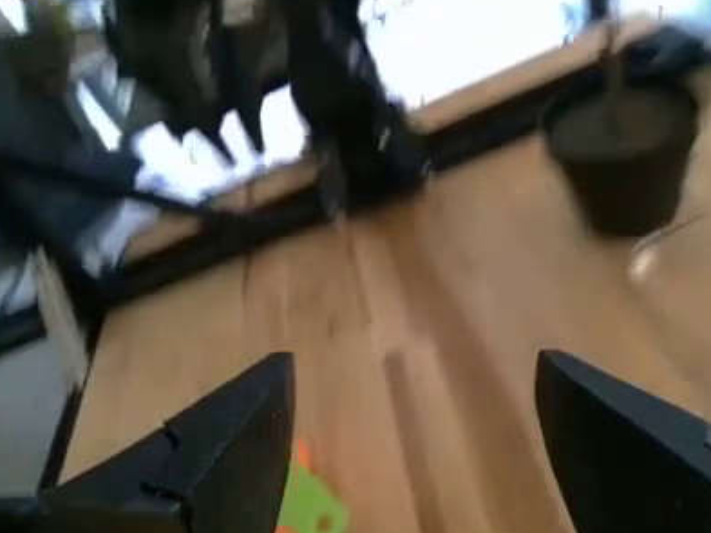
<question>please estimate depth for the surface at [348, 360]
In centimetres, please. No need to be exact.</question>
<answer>50 centimetres</answer>
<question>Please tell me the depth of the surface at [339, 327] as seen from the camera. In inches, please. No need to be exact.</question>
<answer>21 inches</answer>
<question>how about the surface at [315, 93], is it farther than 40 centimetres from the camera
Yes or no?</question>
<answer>Yes</answer>
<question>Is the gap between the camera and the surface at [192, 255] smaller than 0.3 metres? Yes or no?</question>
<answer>No</answer>
